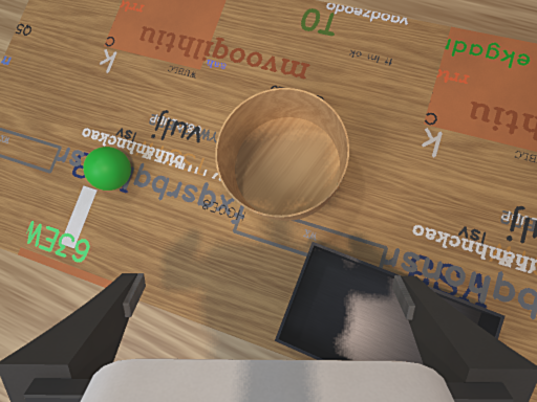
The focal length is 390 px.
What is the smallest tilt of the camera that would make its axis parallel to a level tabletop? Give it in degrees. 77°
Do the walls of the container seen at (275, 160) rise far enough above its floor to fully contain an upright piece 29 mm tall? yes
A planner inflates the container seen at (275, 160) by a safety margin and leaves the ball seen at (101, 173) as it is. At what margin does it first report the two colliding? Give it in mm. 90 mm
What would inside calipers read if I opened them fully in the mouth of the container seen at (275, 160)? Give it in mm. 101 mm
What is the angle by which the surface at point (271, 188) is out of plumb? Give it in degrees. 90°
